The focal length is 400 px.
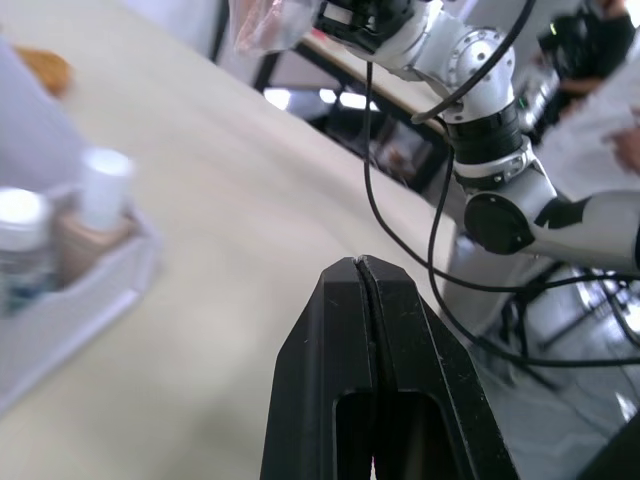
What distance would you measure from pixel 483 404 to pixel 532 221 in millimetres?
350

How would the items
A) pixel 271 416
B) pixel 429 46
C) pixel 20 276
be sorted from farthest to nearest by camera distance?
pixel 429 46 → pixel 20 276 → pixel 271 416

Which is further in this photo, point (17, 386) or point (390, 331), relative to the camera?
point (17, 386)

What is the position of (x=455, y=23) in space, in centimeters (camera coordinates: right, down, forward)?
(11.2, -17.4, 32.0)

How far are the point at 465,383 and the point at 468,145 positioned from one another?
1.103 feet

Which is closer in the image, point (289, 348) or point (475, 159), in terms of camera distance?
point (289, 348)

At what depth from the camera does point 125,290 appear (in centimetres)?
28.9

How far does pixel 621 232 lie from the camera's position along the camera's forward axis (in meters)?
0.31

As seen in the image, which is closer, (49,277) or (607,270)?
(49,277)

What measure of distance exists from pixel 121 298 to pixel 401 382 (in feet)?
0.92

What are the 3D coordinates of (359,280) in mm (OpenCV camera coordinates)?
(8, 9, 78)

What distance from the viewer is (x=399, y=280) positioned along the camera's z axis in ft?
0.25

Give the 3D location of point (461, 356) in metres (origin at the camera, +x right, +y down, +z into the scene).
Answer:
(0.023, 0.019, 0.064)

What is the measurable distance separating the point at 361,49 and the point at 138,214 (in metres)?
0.21

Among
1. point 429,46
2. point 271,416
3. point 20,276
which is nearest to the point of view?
point 271,416

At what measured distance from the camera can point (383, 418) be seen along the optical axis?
6.0cm

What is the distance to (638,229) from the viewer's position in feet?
1.00

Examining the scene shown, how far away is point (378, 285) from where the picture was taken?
0.07 meters

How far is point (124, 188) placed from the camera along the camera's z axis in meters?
0.23

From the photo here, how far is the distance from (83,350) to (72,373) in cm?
1.8

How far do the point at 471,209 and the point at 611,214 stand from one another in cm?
11.4

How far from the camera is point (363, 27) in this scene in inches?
11.80

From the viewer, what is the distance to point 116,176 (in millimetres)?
219
